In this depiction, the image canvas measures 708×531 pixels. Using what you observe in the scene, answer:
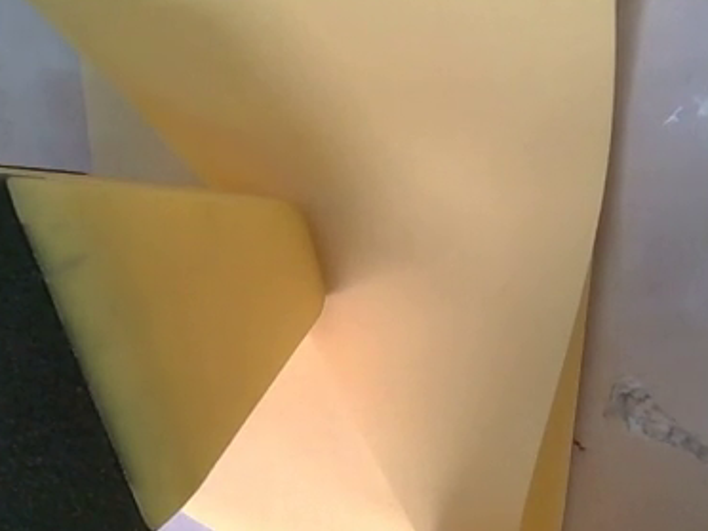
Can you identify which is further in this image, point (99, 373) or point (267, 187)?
point (267, 187)

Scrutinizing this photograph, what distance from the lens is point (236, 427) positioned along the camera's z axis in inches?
3.21

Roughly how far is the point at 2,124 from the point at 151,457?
110mm

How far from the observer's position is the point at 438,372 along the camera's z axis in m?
0.090

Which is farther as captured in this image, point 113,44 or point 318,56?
point 113,44

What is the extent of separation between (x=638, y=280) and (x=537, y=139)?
1.7 cm

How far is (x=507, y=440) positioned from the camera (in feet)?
0.280

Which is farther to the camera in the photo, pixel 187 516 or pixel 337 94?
pixel 187 516

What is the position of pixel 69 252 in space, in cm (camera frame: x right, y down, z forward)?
(-2.4, -0.1, 6.5)

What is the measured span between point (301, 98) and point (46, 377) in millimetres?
46

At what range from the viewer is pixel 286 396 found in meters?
0.111

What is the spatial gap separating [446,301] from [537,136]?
0.022m

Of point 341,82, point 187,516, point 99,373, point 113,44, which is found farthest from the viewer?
point 187,516

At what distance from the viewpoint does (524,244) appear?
0.256ft

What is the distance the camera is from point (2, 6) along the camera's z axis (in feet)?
0.481

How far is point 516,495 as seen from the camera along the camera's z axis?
0.282 feet

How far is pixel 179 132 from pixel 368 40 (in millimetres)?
39

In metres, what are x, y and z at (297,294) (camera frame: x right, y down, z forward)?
(-0.007, 0.004, 0.093)

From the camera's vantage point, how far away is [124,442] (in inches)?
2.67

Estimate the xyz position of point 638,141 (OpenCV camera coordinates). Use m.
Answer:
(0.027, -0.012, 0.070)

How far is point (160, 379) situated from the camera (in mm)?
71

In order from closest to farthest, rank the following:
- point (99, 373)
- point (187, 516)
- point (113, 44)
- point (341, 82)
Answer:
point (99, 373) < point (341, 82) < point (113, 44) < point (187, 516)

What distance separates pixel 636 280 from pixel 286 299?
4.0cm
